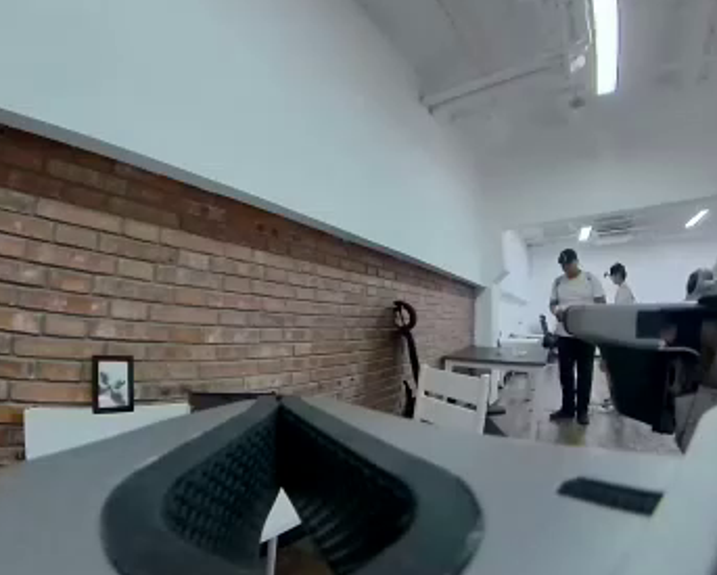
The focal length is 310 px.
Q: How much further from the lens than the surface at (414, 149) is the surface at (523, 419) (m)?
A: 1.07 m
Q: Please determine whether the surface at (316, 212) is closer to the camera than the table located at (76, 429). Reply YES or NO.
A: NO
Q: How far off is the surface at (473, 297) from whoever took this picture (m)?
A: 3.63 m
